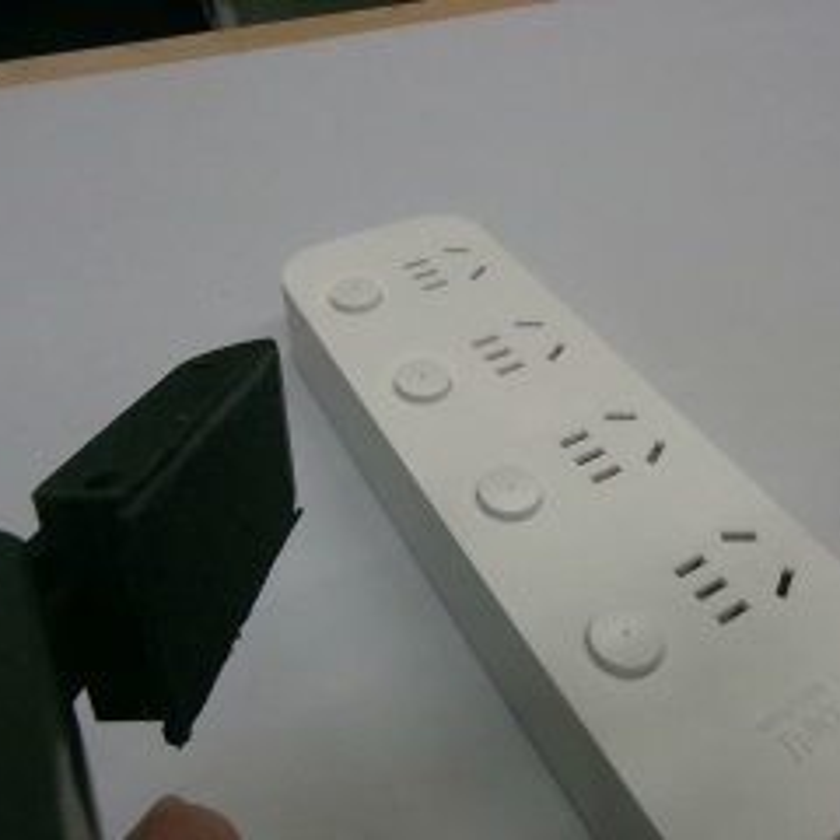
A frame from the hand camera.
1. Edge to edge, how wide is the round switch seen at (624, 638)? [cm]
Somewhere near 1.4 centimetres.
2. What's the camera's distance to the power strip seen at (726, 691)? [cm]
Roughly 14.0 centimetres.
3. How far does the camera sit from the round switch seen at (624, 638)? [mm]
145 millimetres, roughly.
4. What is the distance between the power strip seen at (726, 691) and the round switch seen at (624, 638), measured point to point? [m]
~0.021 metres
